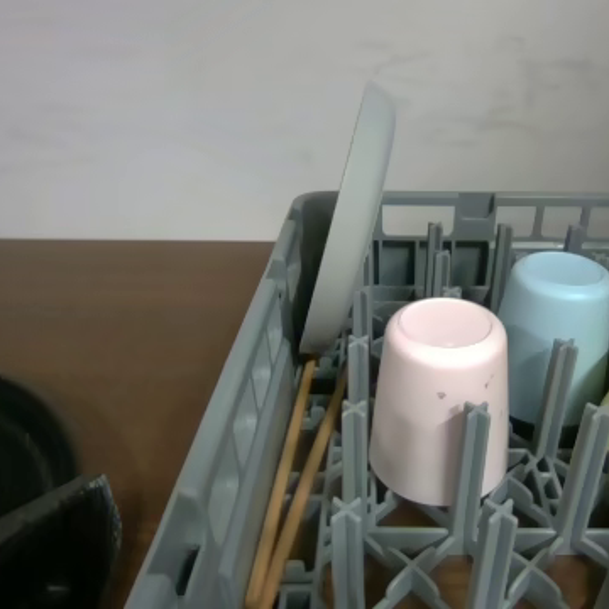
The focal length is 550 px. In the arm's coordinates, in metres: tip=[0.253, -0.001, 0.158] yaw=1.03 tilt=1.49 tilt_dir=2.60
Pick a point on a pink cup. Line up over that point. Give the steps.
Pink cup: at (435, 398)
Where the gripper would land: below the image
Error right in the image ≈ 0.026 m
Error up in the image ≈ 0.128 m
Image right, in the arm's axes = (cos(yaw), sin(yaw)) = (cos(1.03), sin(1.03)) = (0.515, 0.857)
Image up, in the arm's axes = (-sin(yaw), cos(yaw)) = (-0.857, 0.515)
Move = error right × image right + error up × image up = 0.026 × (0.515, 0.857) + 0.128 × (-0.857, 0.515) = (-0.096, 0.088) m
Goal = tip + move = (0.253, -0.001) + (-0.096, 0.088) = (0.157, 0.087) m
Distance to move = √((-0.096)² + 0.088²) = 0.130 m
Already lined up (within 0.02 m)? 0.130 ≥ 0.02, so no
